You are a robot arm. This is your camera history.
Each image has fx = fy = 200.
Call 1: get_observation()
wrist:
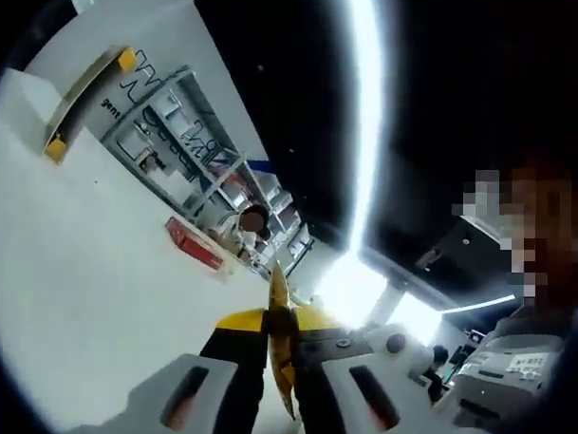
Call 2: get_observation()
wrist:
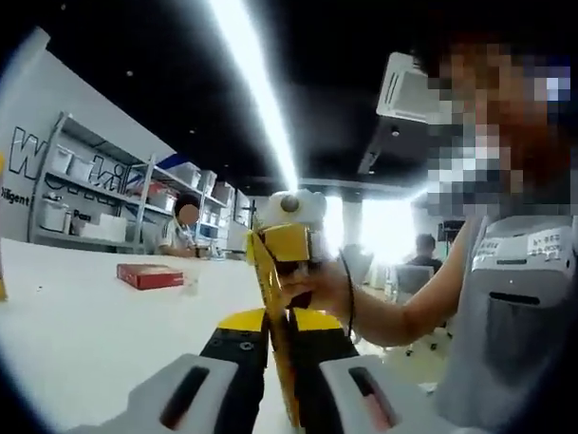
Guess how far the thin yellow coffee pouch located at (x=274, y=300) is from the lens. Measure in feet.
Around 0.4 feet.

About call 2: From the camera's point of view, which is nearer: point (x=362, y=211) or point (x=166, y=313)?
Point (x=166, y=313).

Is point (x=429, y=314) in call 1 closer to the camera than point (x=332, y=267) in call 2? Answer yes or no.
No.

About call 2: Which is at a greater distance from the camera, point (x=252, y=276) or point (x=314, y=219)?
Point (x=252, y=276).

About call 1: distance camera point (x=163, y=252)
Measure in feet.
Around 1.5 feet.

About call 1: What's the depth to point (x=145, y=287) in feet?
Around 0.8 feet.

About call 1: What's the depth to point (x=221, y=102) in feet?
Around 8.3 feet.

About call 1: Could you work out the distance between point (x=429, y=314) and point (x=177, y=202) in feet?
Around 17.7 feet.

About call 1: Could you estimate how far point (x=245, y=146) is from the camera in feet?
Around 11.0 feet.

